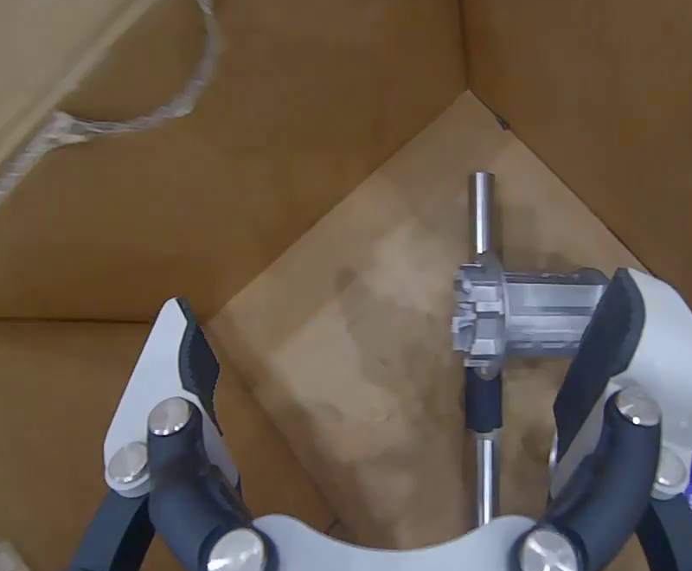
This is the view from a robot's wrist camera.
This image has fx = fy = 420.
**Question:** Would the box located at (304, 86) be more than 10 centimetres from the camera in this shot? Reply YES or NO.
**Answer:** YES

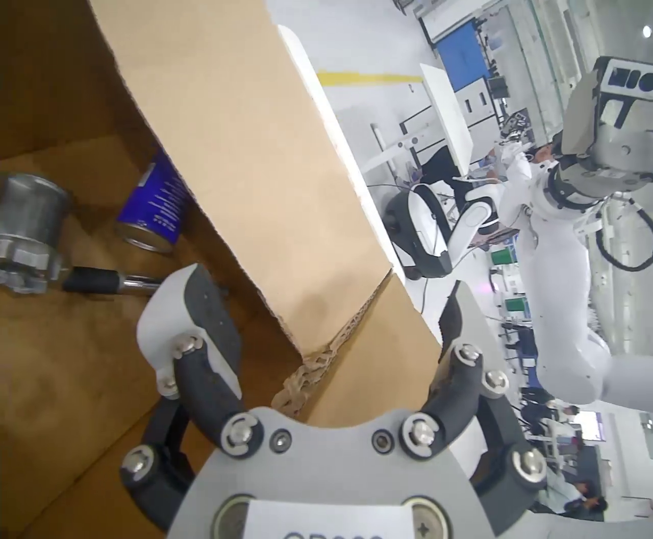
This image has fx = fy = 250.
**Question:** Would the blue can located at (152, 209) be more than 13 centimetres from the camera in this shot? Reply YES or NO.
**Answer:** YES

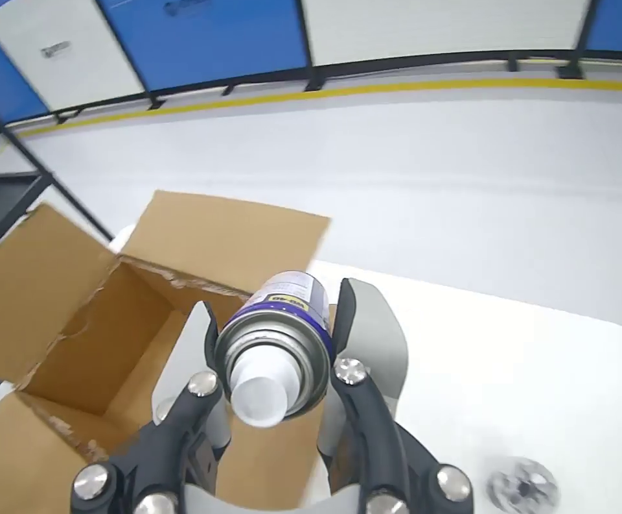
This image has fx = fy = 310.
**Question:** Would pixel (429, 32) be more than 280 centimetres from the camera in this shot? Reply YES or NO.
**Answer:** NO

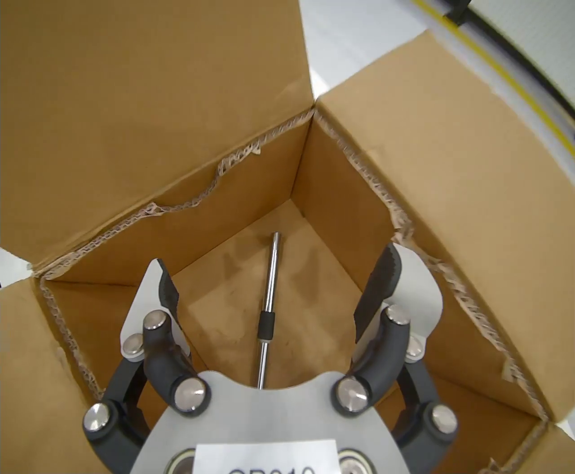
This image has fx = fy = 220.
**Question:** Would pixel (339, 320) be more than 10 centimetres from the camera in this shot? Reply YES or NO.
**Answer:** YES

